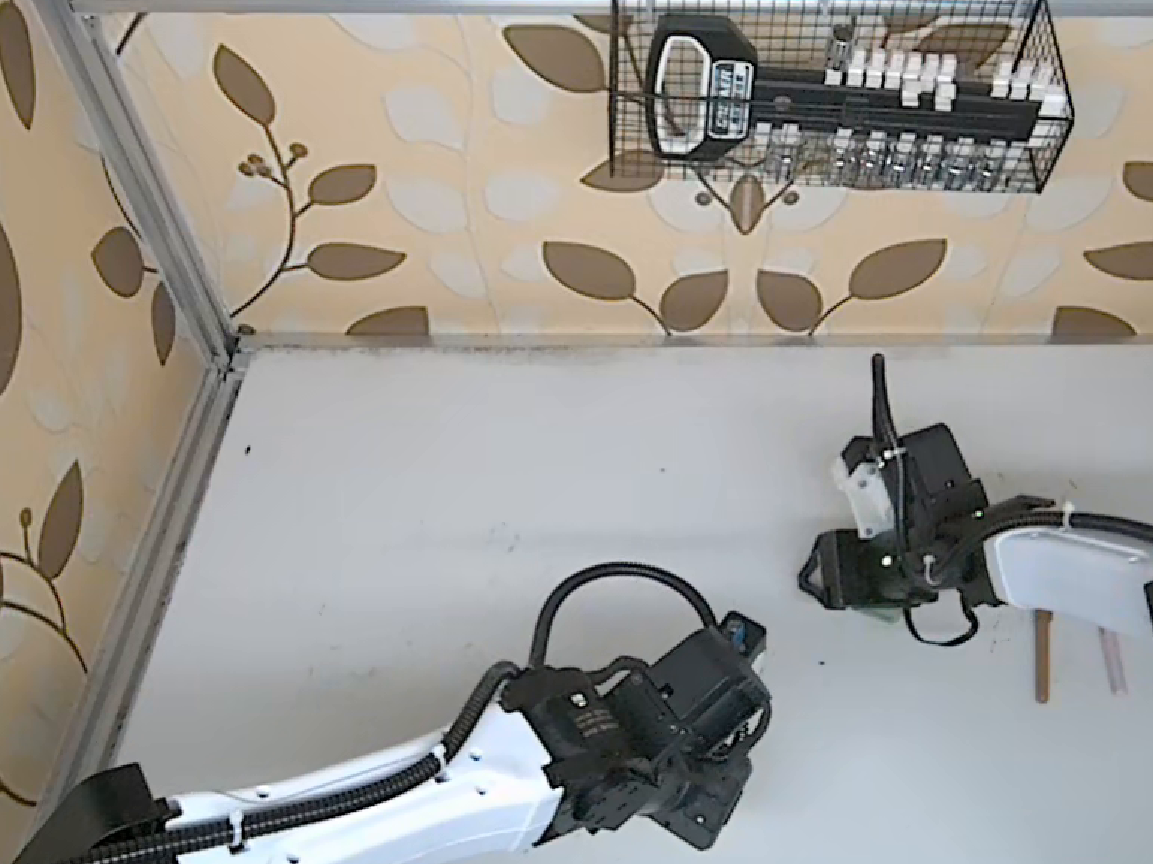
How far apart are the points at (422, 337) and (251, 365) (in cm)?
18.8
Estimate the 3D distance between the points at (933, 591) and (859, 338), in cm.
51.8
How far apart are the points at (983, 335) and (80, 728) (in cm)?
100.4
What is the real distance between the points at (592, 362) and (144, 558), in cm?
50.1
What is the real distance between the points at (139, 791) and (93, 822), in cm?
2.0
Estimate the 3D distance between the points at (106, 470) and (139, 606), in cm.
13.8
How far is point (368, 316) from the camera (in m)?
1.240
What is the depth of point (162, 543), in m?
1.116
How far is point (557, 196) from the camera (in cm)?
111.5
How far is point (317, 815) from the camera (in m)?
0.468
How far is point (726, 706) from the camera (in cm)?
63.3
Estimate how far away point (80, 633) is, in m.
0.994
